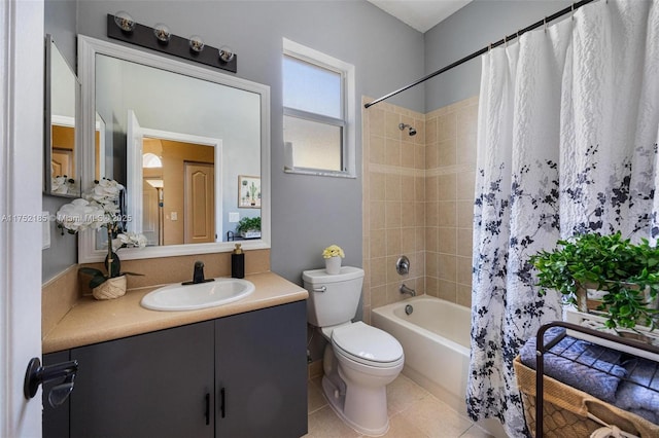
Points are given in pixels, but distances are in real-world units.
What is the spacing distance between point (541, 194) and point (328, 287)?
1.21 meters

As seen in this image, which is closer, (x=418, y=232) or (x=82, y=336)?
(x=82, y=336)

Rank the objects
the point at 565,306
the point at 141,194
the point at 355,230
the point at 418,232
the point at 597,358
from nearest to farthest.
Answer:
the point at 597,358
the point at 565,306
the point at 141,194
the point at 355,230
the point at 418,232

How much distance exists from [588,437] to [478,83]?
2.23 metres

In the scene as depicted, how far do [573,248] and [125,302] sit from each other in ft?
5.30

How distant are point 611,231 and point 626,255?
579 millimetres

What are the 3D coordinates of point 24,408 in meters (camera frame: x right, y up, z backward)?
(-0.49, -0.30, -0.44)

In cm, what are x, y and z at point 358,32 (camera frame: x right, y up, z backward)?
(23, 147, -216)

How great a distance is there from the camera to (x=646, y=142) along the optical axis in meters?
1.03

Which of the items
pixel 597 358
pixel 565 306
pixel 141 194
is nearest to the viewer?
pixel 597 358

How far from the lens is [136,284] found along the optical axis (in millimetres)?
1376

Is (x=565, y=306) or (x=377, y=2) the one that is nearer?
(x=565, y=306)

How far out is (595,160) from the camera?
43.0 inches

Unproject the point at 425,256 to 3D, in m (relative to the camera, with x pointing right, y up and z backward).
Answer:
(0.90, -0.35, -2.56)

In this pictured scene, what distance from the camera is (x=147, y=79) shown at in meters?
1.43

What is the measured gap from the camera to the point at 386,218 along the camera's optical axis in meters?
2.30

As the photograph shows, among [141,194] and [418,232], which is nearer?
[141,194]

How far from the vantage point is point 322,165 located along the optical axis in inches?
83.7

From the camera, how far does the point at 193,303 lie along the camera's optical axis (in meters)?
1.40

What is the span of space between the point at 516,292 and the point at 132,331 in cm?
158

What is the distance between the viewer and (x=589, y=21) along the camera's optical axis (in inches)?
44.3

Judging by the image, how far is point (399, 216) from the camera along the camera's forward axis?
7.81ft

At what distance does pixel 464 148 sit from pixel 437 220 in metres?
0.64
